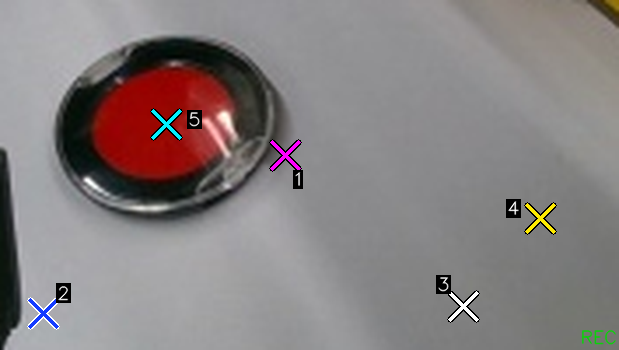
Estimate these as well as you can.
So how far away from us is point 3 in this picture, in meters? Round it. Roughly 0.19m.
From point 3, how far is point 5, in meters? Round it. Estimated: 0.09m.
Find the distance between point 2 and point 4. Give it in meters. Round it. 0.13m
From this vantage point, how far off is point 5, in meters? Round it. I'd say 0.21m.
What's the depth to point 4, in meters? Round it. Around 0.20m.
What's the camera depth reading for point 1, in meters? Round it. Roughly 0.22m from the viewpoint.
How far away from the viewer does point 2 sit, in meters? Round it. I'd say 0.19m.
